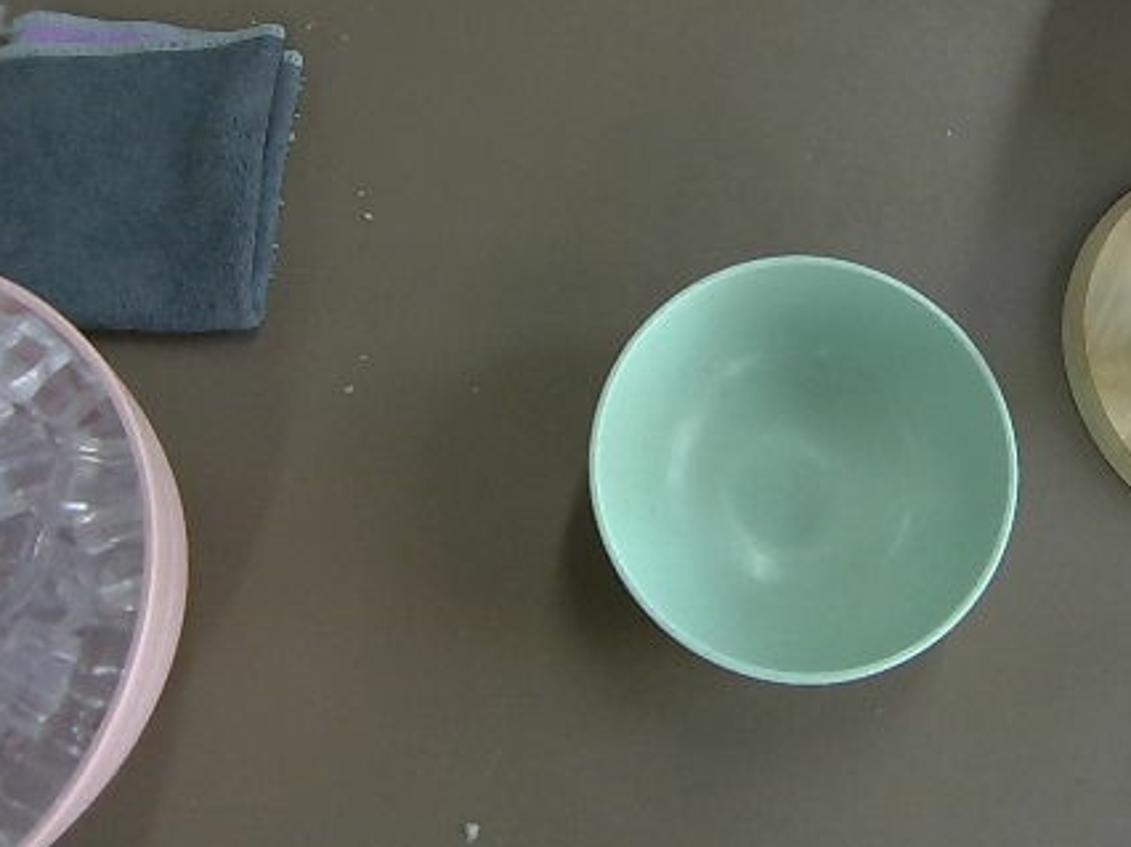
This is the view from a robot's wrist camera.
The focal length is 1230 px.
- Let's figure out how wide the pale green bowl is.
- 133 mm.
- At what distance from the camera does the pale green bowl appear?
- 432 mm.
